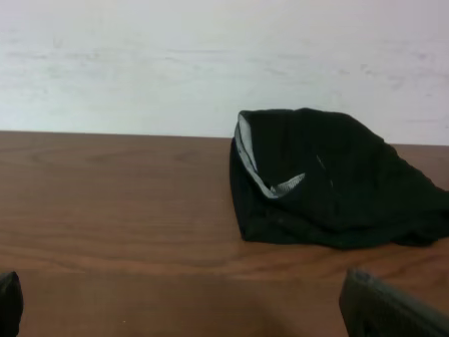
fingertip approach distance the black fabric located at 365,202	28 centimetres.
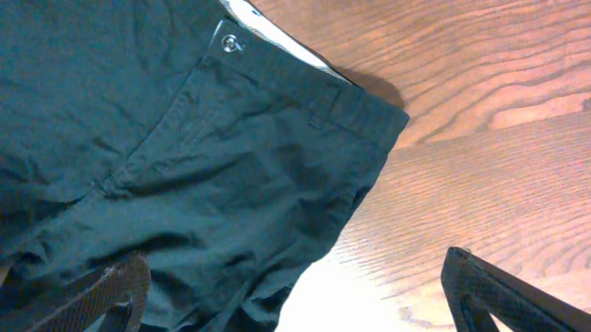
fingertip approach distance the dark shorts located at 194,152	22 centimetres.
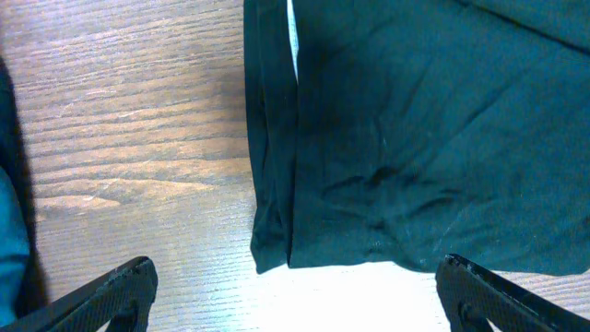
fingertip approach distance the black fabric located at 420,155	13 centimetres.
